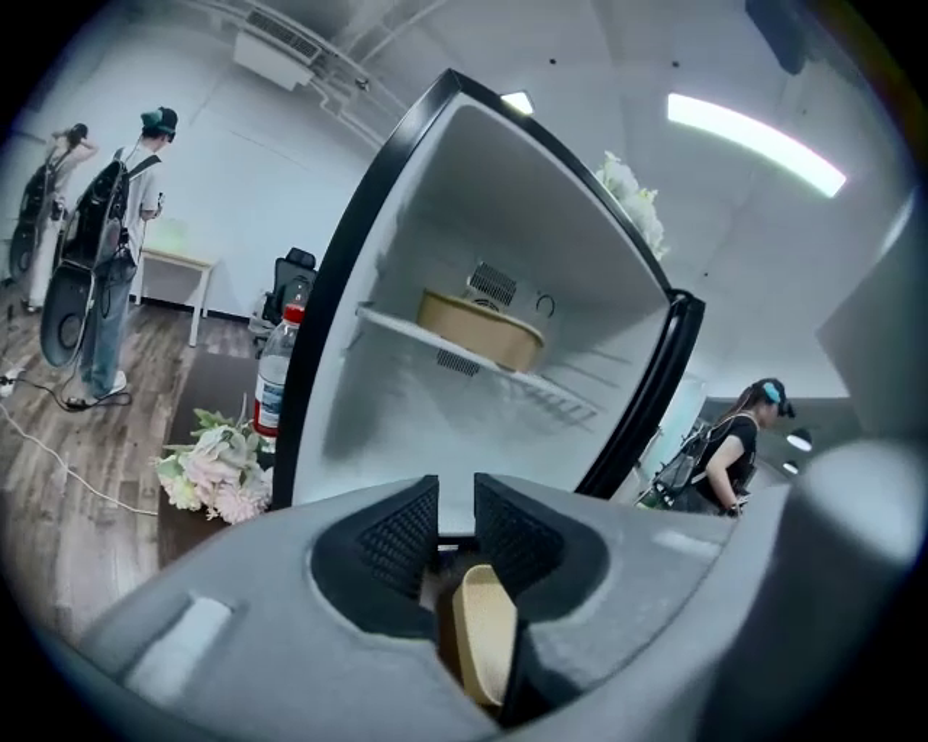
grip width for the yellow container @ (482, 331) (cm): 4.9
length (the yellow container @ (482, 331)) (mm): 152
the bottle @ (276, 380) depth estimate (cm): 24.2
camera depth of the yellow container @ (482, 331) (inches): 8.9
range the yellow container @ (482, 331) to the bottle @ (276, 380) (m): 0.274
